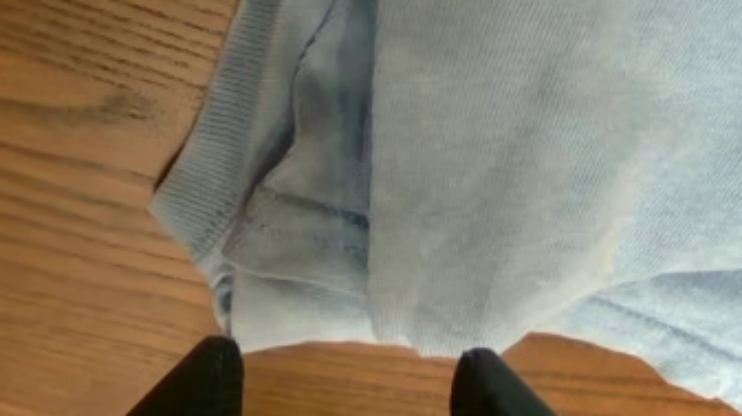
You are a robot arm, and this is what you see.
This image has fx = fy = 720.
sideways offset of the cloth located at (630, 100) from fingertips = Right 5.6 cm.
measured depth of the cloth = 14.1 cm.
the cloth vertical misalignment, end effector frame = Up 1.4 cm.
